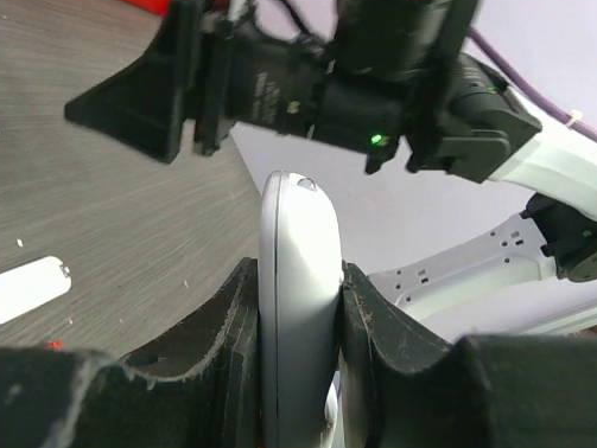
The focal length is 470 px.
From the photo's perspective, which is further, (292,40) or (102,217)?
(102,217)

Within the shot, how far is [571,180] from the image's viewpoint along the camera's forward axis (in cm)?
35.8

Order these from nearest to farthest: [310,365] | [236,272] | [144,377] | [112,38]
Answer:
1. [144,377]
2. [310,365]
3. [236,272]
4. [112,38]

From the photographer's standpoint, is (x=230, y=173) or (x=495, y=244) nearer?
(x=495, y=244)

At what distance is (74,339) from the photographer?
317 mm

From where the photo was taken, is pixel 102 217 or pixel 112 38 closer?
pixel 102 217

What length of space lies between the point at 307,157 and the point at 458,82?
1.759ft

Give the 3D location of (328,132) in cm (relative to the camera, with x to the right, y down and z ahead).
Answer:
(1.8, -5.6, 28.1)

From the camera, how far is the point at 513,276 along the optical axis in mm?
467

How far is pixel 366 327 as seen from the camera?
8.8 cm

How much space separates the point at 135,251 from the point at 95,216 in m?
0.050

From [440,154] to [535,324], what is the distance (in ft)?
2.210

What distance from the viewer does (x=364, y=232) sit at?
83.6 cm

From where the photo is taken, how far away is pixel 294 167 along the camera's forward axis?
2.686ft

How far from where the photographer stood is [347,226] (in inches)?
33.04

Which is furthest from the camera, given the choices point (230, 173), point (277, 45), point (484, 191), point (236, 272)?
point (484, 191)

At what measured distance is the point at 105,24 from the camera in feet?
1.743

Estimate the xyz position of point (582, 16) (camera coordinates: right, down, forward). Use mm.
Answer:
(437, -321, 691)

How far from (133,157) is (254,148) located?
351 millimetres

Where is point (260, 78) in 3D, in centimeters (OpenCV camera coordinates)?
(-2.2, -8.5, 26.9)

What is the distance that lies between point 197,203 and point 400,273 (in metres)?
0.255

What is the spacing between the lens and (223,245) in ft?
1.935

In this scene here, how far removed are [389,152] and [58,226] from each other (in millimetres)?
245
